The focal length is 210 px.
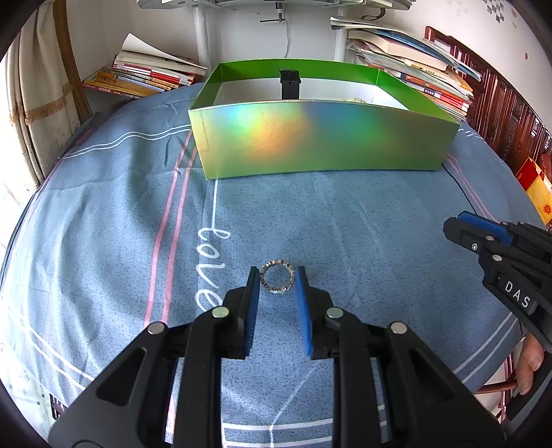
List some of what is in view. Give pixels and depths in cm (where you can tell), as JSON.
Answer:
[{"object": "blue bedsheet", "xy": [104, 214], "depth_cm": 17.1}, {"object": "silver studded ring", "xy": [276, 265]}, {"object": "shiny green open box", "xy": [310, 138], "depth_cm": 16.7}]

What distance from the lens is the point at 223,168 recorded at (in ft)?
0.600

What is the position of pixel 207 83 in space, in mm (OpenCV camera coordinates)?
(-72, -144, 184)

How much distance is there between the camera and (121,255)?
0.144 meters

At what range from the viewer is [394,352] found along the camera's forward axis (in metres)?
0.051

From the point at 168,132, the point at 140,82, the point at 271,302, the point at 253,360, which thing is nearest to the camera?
the point at 253,360

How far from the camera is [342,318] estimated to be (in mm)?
70

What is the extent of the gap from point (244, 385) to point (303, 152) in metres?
0.181

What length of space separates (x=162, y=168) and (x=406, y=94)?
347 mm

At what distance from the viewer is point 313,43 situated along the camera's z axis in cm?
43.8

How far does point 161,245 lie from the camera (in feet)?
0.491

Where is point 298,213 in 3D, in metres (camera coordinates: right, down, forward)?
(0.018, -0.005, 0.171)

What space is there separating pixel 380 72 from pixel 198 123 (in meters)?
0.333

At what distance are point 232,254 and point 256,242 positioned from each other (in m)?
0.020

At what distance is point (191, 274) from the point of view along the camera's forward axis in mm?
137

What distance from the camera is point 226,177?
19.2 cm

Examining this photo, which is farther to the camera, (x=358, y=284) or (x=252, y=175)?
(x=252, y=175)

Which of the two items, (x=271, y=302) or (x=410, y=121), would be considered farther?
(x=410, y=121)
